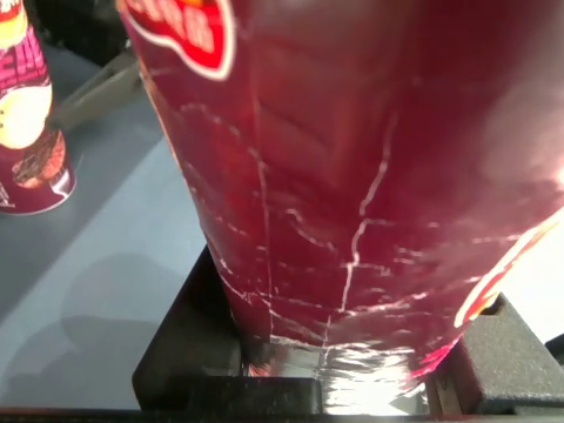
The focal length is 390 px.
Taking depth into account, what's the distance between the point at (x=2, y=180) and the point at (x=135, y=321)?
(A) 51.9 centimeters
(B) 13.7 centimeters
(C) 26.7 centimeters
(B)
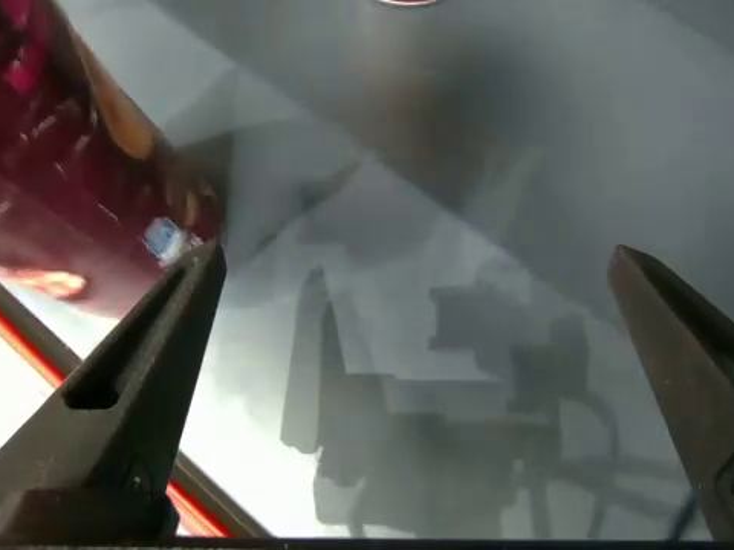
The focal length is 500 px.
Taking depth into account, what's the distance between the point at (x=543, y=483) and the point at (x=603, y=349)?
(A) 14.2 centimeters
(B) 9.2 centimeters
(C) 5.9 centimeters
(C)
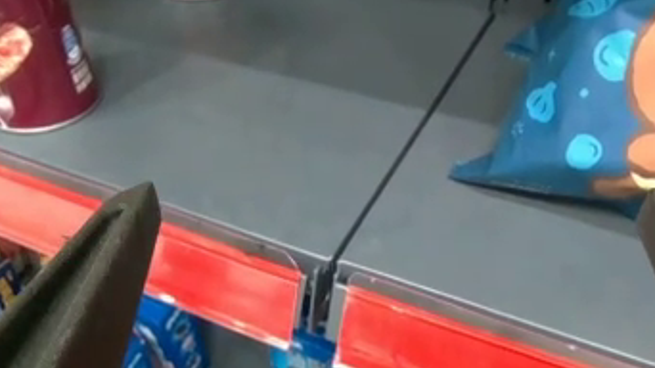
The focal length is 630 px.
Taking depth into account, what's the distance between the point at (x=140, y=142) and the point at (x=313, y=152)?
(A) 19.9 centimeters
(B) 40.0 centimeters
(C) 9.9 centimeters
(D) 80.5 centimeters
(C)
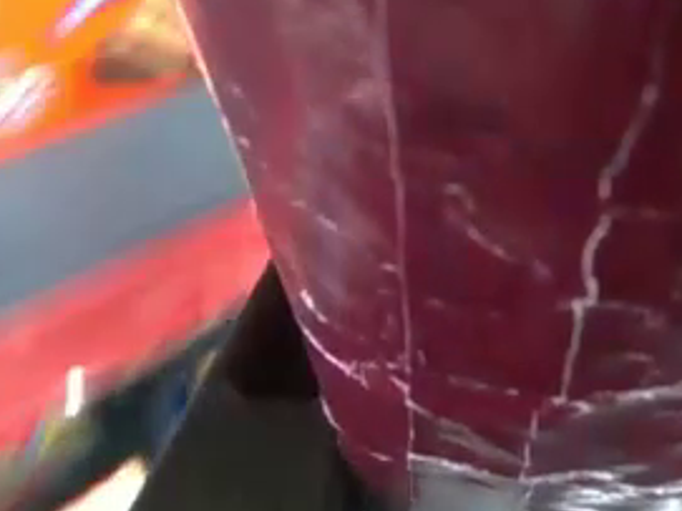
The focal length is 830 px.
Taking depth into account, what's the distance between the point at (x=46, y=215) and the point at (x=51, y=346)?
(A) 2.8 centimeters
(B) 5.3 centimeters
(B)
